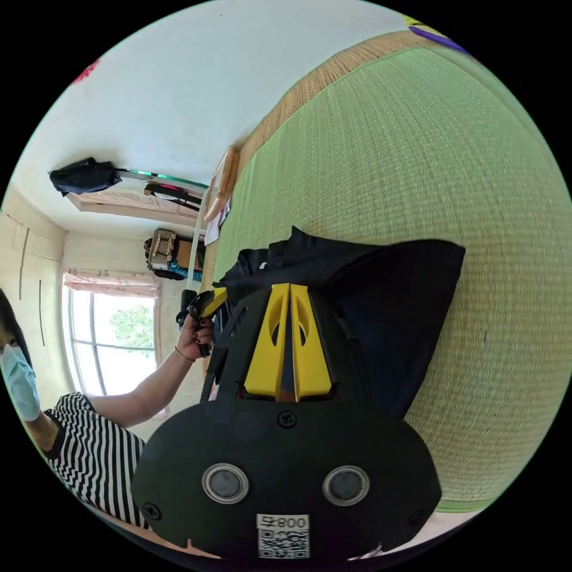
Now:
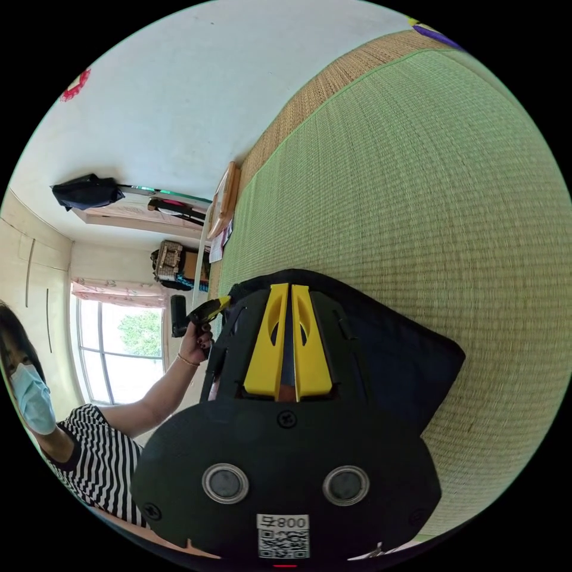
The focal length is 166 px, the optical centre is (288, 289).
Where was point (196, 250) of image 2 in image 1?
[190, 239]
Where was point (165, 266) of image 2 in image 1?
[159, 254]
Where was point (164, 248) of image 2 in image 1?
[157, 236]
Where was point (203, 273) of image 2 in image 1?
[197, 262]
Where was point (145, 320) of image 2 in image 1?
[137, 314]
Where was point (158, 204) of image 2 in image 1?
[154, 188]
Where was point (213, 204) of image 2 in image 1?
[210, 188]
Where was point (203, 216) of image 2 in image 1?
[199, 201]
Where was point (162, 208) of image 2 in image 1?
[159, 193]
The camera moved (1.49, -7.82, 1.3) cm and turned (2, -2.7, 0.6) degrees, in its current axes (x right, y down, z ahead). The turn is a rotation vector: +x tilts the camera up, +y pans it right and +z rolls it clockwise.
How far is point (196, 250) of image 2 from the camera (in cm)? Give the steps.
In image 1: (190, 239)
Lens distortion: too large to triangulate
Depth by eye ~ 246.4 cm
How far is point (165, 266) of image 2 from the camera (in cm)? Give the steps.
In image 1: (159, 254)
Lens distortion: too large to triangulate
Depth by eye ~ 200.1 cm
